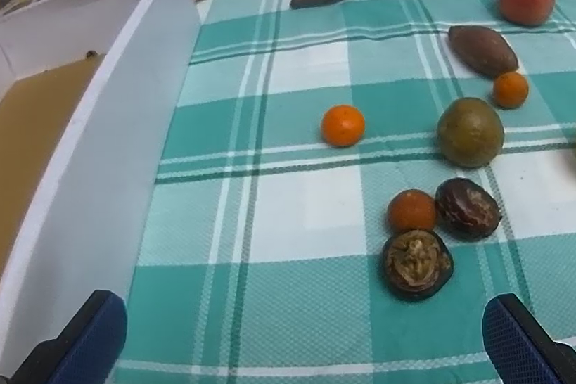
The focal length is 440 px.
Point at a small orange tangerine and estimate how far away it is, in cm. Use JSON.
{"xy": [340, 126], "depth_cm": 32.1}
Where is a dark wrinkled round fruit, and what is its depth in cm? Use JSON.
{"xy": [418, 266], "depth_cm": 22.9}
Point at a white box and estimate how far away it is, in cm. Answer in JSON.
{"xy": [79, 238], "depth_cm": 22.2}
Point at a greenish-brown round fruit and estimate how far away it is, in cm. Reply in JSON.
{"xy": [469, 129], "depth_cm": 27.4}
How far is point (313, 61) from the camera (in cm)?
42.0
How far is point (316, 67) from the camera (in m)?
0.41
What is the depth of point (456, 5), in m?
0.46
